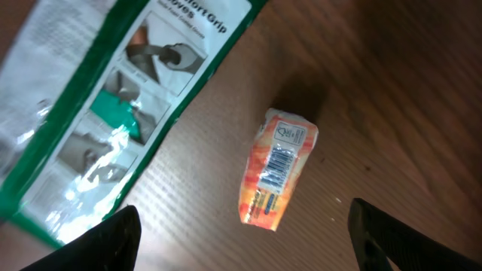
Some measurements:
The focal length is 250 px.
What's the left-right and up-down distance between where the gripper is pointing and the packet @ column 285, row 140?
Answer: 27 millimetres to the right, then 7 millimetres up
How far forward must the end effector still travel before its fingertips come level with the packet @ column 285, row 140?
Answer: 60 millimetres
